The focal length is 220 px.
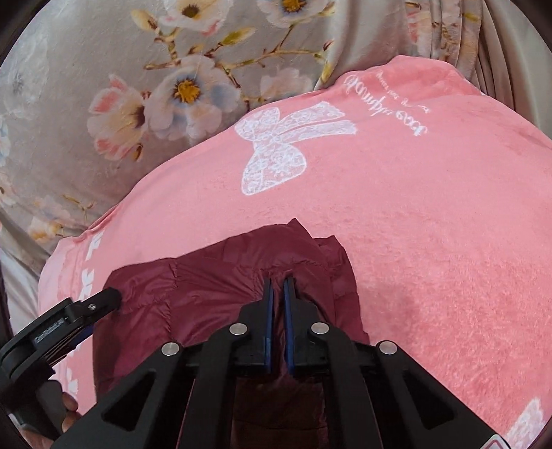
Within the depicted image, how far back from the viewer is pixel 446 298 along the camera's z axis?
0.130 metres

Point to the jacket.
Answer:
(208,288)

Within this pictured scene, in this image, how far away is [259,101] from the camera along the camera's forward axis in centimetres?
47.9

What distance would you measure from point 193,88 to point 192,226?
0.315 m

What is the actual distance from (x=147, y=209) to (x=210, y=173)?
0.175 m

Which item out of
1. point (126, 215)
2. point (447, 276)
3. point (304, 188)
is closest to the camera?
point (447, 276)

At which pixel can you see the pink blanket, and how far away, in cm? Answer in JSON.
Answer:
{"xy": [420, 224], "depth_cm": 18.2}

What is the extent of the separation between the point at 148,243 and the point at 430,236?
1.451 feet

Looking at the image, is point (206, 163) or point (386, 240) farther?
point (206, 163)

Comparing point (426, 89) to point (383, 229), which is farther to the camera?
point (426, 89)

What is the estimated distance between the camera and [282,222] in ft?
0.860

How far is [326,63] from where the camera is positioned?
40.5 cm

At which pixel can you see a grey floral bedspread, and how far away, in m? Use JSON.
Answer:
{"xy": [119, 83], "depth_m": 0.298}

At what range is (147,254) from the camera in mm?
355

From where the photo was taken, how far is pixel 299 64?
1.352 ft

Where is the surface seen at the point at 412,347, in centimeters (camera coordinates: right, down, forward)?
(10.3, 9.2, 12.2)

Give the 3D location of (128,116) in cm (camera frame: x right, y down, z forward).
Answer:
(-33.4, -24.6, 36.8)

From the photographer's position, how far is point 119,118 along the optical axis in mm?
359

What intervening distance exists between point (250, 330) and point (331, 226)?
174mm

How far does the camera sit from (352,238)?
0.682 ft
